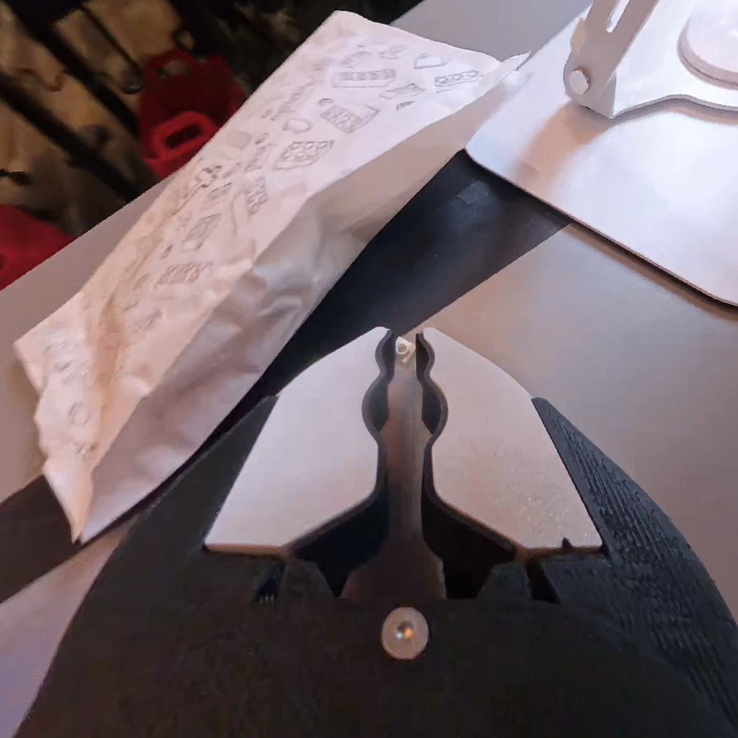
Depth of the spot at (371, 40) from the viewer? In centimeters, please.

19.8 centimeters

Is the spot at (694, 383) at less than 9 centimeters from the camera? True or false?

false

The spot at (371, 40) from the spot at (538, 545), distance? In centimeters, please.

23.8 centimeters

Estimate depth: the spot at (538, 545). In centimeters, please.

6.2 centimeters

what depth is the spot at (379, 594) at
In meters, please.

0.135 meters

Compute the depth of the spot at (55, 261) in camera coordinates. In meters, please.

0.275 meters

